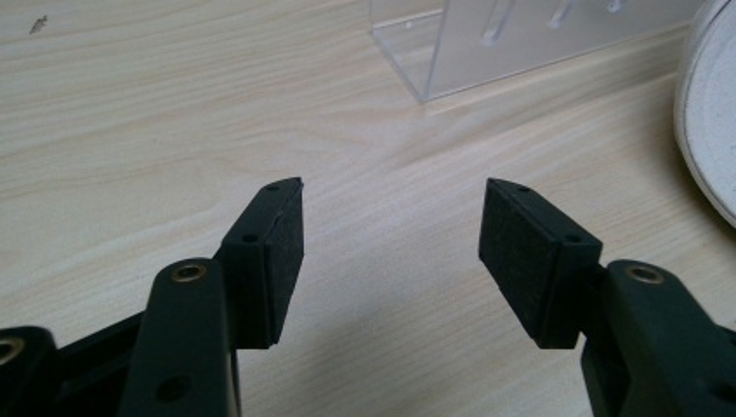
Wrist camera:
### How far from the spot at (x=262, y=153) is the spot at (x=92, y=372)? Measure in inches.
About 4.7 in.

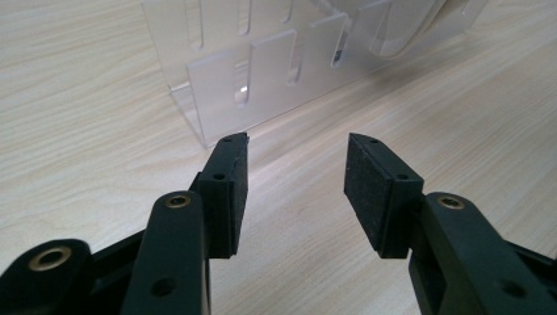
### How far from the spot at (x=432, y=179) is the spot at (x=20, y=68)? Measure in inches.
About 12.7 in.

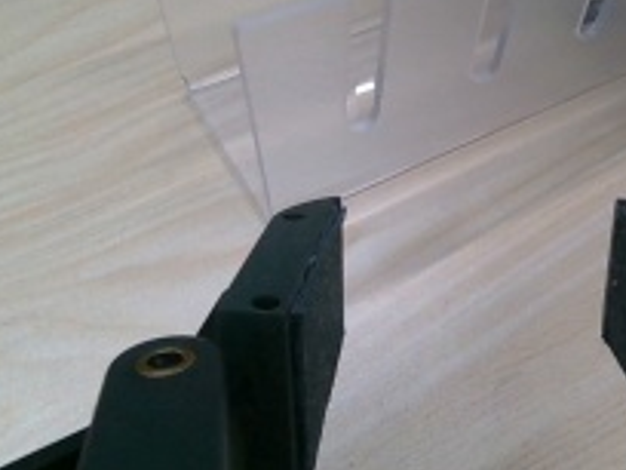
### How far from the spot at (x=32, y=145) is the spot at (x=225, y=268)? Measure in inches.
About 3.0 in.

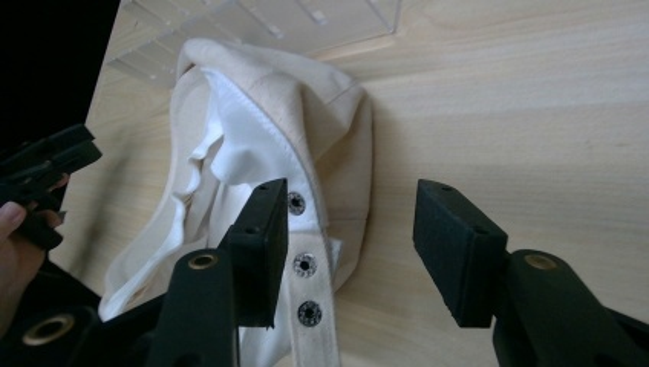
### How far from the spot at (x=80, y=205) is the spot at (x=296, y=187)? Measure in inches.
About 19.6 in.

